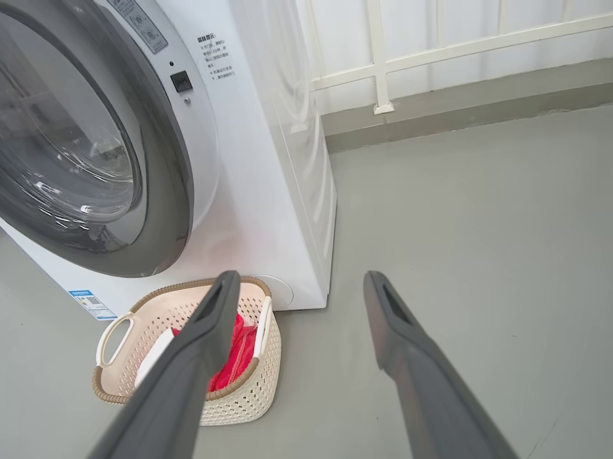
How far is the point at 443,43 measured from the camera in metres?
1.070

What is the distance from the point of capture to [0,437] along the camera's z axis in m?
0.561

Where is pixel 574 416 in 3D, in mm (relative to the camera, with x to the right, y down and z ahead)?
(328, 230, 389)

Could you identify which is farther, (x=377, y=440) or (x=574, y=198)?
(x=574, y=198)

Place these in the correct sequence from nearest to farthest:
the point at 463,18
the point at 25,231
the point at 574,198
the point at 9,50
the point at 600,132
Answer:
the point at 9,50 < the point at 25,231 < the point at 574,198 < the point at 600,132 < the point at 463,18

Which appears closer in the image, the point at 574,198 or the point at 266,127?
the point at 266,127

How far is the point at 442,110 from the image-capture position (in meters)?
1.056

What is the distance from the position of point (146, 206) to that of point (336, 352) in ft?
1.250

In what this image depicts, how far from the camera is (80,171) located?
51.7 cm

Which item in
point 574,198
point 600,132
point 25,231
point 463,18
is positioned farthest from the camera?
point 463,18

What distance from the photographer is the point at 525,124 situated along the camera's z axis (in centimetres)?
96.8

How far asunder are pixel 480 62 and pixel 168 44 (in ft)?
3.852

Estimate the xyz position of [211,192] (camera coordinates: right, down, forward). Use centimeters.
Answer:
(-14.3, -5.5, 46.5)

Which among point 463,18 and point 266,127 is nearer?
point 266,127

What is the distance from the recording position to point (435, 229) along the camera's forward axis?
714mm

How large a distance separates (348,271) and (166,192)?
1.331ft

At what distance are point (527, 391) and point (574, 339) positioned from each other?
113mm

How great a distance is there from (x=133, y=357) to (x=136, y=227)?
232 mm

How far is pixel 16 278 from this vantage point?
1059mm

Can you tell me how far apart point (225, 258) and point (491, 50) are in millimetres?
1117

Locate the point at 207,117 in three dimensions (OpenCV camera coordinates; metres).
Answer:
(-0.129, -0.144, 0.399)

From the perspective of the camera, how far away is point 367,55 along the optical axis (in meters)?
1.121

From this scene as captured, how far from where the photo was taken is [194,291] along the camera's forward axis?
58.0cm
